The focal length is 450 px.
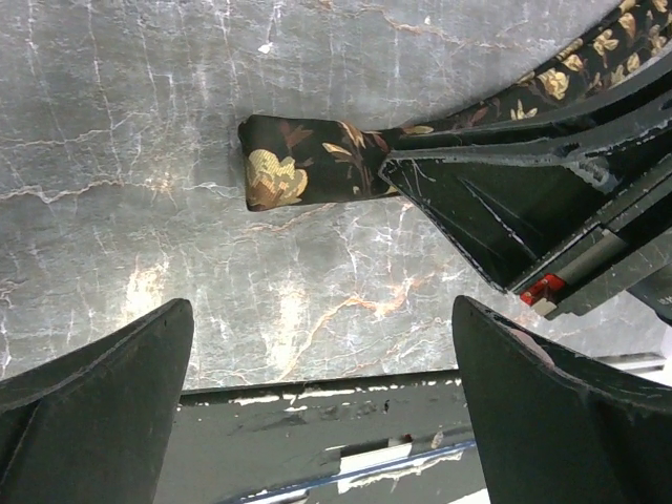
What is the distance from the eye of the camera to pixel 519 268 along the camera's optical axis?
19.5 cm

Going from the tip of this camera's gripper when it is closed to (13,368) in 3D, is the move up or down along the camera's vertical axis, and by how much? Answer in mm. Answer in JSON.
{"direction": "down", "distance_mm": 25}

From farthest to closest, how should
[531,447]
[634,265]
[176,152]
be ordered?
[176,152] > [634,265] > [531,447]

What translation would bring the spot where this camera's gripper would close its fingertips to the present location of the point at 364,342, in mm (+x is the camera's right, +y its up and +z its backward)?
(23, -37, -132)

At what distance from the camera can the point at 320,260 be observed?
0.24 meters

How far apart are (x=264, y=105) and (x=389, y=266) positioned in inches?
4.87

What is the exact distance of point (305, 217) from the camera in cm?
23.2

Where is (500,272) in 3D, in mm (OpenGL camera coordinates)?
(72, -9, -199)

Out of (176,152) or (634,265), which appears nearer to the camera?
(634,265)

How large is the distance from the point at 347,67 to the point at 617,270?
0.15 meters

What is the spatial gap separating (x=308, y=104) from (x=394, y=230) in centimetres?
9.4

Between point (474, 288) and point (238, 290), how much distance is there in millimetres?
194

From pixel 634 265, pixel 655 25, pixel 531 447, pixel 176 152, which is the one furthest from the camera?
pixel 655 25

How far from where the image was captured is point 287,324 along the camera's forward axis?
241 millimetres

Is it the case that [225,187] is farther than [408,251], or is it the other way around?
[408,251]

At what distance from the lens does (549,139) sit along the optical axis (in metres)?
0.18

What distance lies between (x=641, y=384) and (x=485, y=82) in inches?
10.06

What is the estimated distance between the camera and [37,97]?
15.2 centimetres

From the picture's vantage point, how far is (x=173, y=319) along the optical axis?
0.13m

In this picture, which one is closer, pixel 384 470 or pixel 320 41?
pixel 320 41

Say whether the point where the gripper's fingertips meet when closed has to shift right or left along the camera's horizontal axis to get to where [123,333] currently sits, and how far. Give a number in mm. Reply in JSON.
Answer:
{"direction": "left", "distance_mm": 47}

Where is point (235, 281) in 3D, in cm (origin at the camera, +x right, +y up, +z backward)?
(-4.8, -1.4, -21.6)

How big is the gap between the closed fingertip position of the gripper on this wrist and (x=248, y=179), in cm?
6.7

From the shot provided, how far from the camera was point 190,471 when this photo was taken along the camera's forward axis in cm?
22.2

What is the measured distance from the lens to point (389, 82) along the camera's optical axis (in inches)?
9.67

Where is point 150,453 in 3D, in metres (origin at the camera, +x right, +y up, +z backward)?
(-0.046, -0.050, -0.112)

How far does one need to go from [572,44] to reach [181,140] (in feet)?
1.01
